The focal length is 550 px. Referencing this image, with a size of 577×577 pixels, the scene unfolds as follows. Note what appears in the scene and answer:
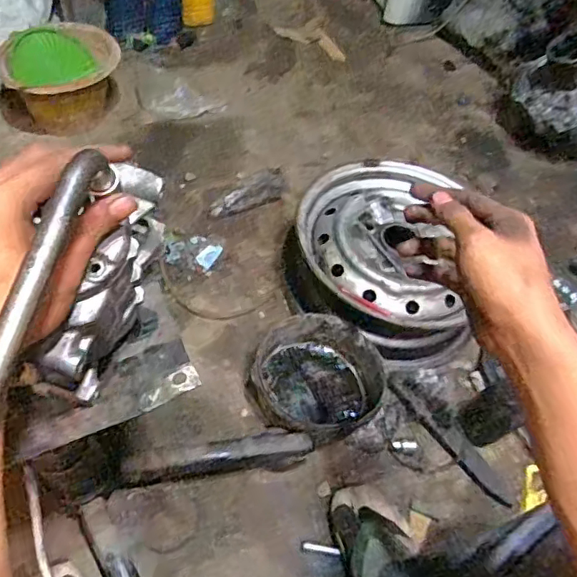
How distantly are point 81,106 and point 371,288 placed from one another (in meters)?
0.751

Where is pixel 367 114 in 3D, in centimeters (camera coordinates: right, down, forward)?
(19.3, -43.9, 139.7)

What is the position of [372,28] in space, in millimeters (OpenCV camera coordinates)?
(241, -763, 1610)

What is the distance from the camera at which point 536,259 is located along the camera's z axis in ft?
1.342

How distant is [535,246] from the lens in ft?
1.357

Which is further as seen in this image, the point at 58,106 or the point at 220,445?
the point at 58,106

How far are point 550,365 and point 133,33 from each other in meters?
1.345

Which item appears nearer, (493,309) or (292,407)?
(493,309)

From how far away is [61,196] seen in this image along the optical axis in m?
0.258

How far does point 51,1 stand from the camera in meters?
1.235

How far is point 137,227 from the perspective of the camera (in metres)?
0.469

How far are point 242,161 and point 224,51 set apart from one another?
44.4cm

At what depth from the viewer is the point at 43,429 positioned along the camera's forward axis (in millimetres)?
413

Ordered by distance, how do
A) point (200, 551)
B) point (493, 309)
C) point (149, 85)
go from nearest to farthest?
point (493, 309), point (200, 551), point (149, 85)

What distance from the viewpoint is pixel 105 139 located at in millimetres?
1237

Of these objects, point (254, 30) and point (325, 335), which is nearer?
point (325, 335)

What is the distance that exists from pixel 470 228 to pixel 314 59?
1.168 metres

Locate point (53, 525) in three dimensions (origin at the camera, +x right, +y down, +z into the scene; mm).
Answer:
(-303, 302, 706)

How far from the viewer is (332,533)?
805 mm

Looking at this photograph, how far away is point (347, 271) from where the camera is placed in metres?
0.921

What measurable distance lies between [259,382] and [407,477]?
256mm

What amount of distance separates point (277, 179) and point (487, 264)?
0.836 metres

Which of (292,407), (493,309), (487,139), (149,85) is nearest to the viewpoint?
(493,309)
